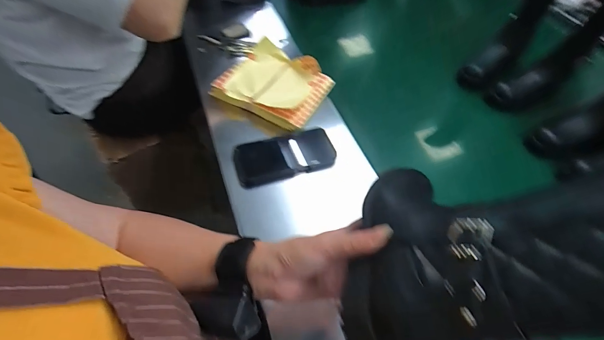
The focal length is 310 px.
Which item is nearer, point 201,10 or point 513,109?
point 513,109

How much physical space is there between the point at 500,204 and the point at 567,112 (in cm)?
54.0

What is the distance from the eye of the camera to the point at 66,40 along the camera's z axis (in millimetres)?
562

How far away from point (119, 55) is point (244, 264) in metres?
0.547

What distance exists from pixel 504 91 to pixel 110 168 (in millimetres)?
962

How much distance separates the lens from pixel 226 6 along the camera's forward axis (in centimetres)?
79.3

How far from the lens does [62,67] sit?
59.5cm

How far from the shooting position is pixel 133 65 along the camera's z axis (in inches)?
27.00

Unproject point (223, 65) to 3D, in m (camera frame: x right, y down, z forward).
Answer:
(-0.171, -0.226, 0.678)

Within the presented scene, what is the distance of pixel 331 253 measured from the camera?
0.907 ft

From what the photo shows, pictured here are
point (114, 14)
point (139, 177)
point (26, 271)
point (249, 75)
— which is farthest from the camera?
point (139, 177)

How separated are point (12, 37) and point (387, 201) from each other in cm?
68.2

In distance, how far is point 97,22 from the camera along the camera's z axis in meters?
0.493

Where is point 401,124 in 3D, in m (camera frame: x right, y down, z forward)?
(0.311, -0.143, 0.973)

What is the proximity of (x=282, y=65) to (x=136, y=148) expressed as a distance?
18.18 inches

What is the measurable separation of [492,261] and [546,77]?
0.699m

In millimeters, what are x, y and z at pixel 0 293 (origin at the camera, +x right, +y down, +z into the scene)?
(-166, 68, 171)

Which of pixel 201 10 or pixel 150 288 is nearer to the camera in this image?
pixel 150 288

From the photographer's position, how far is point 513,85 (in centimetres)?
71.3

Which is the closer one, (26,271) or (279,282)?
(26,271)

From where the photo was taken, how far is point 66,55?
22.92 inches

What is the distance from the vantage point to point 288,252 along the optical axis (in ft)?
0.963

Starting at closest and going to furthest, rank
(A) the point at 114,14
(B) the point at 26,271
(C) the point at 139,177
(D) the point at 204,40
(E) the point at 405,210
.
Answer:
(B) the point at 26,271, (E) the point at 405,210, (A) the point at 114,14, (D) the point at 204,40, (C) the point at 139,177
